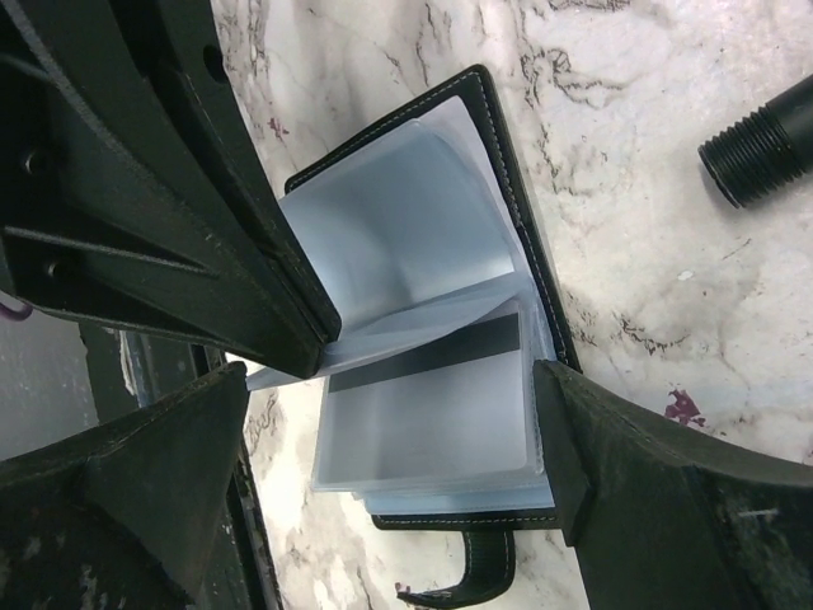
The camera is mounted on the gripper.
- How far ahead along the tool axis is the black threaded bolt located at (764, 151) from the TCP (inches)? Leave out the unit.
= 0.8
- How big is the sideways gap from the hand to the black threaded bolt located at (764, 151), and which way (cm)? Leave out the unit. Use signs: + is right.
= +8.8
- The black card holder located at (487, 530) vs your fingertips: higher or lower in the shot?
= lower
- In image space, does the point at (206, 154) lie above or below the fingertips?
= above
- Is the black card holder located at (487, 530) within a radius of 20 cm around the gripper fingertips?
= yes
